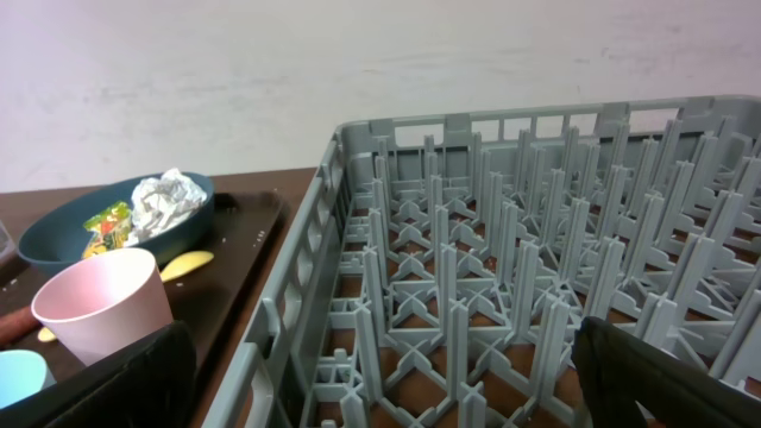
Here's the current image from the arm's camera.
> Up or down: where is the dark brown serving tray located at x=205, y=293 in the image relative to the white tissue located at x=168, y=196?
down
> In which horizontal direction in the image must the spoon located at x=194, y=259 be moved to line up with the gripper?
right
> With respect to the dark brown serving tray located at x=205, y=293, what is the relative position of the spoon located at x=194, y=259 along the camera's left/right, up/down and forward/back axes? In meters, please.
0.028 to the left; 0.028 up; 0.036 forward
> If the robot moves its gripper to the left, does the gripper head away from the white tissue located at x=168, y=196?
No.
